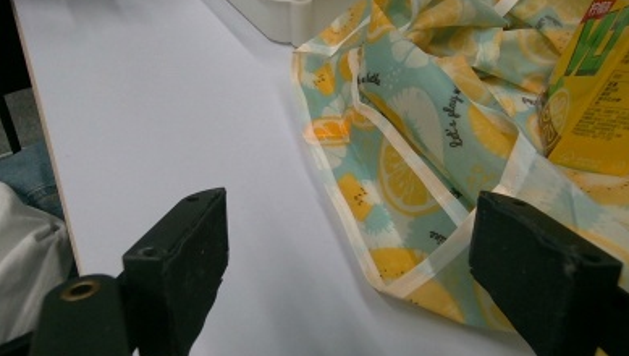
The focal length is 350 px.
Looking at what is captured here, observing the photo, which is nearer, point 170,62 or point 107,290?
point 107,290

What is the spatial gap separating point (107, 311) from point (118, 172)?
0.166m

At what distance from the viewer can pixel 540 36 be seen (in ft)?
0.794

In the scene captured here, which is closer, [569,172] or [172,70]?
[569,172]

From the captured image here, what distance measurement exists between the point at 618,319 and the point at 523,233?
0.070ft

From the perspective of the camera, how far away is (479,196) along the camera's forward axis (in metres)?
0.093

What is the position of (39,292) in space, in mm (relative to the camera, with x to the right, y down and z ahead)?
(-195, 81, 246)

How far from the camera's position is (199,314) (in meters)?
0.077

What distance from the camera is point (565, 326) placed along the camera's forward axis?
2.59 inches

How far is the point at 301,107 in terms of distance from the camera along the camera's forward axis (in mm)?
221

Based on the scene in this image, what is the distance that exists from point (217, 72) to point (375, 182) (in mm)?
155

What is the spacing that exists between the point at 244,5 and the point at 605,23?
24.9cm

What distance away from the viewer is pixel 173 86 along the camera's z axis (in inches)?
10.01

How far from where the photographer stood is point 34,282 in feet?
0.811

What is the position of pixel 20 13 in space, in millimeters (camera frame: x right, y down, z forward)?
(-274, -153, 328)

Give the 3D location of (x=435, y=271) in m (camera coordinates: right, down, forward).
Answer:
(0.048, 0.037, 0.139)

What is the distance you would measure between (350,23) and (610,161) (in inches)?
6.82

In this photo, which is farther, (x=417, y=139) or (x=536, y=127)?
(x=536, y=127)

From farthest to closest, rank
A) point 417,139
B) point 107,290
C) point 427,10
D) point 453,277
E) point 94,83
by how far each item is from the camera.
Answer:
point 94,83 > point 427,10 > point 417,139 > point 453,277 > point 107,290

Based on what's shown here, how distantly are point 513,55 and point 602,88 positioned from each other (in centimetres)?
8.9

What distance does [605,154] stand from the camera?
18.2 centimetres

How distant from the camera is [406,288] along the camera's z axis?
0.139 metres

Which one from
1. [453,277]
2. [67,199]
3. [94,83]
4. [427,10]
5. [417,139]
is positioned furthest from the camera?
[94,83]
